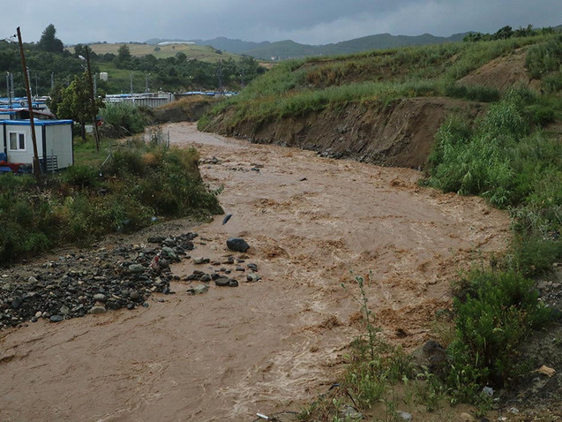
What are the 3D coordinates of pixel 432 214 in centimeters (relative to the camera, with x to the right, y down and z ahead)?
(489, 13, 2008)

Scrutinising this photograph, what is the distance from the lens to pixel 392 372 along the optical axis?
901 cm

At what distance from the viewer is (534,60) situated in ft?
98.3

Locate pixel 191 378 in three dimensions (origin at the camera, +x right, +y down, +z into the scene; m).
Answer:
(-1.44, 2.68, 9.83)

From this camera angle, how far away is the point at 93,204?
17.8m

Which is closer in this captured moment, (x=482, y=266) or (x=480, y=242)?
(x=482, y=266)

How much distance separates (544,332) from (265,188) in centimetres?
1633

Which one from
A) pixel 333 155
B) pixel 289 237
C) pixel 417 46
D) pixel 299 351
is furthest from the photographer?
pixel 417 46

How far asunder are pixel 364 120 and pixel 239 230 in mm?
15607

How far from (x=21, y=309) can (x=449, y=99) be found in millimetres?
22268

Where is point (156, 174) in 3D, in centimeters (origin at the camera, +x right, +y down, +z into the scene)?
(-421, -124, 2071)

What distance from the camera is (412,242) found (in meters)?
17.1

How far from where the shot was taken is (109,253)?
15.6 m

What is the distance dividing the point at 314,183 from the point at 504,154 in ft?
24.4

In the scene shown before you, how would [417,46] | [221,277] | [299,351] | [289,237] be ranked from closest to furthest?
[299,351] → [221,277] → [289,237] → [417,46]

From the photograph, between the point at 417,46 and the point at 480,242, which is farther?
the point at 417,46

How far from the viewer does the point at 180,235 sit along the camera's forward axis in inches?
701

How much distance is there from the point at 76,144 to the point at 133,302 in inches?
793

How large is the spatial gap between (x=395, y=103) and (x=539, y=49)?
7.33 metres

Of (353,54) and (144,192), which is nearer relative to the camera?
(144,192)

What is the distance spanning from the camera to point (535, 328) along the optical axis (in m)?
9.47

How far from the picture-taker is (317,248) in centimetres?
1682

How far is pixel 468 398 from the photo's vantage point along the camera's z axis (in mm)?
8256
